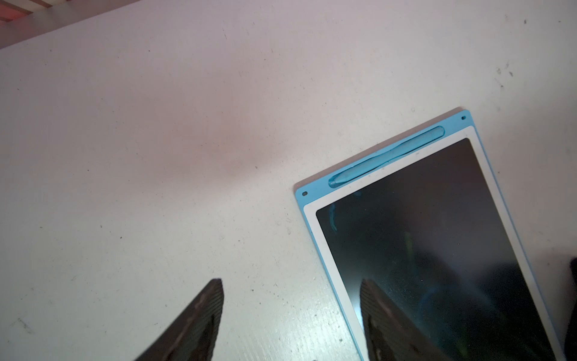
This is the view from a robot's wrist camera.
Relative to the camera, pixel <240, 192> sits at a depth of 18 centimetres.
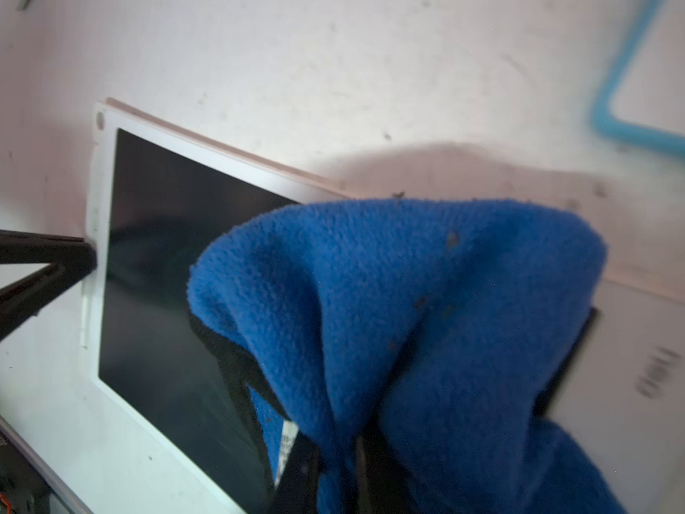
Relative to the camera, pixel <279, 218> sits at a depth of 8 centimetres.
